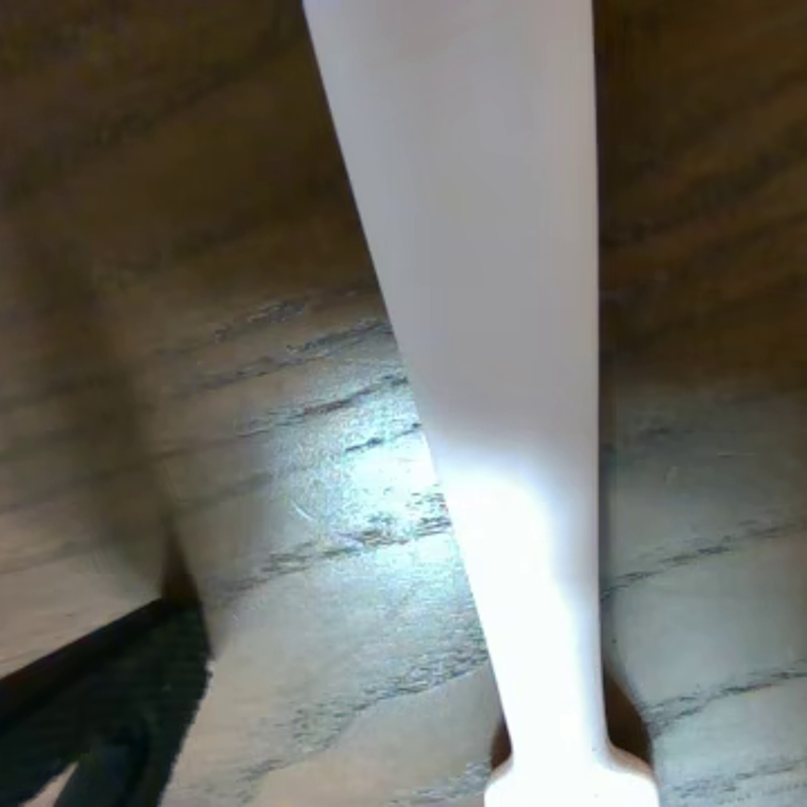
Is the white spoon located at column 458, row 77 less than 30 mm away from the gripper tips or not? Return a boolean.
False
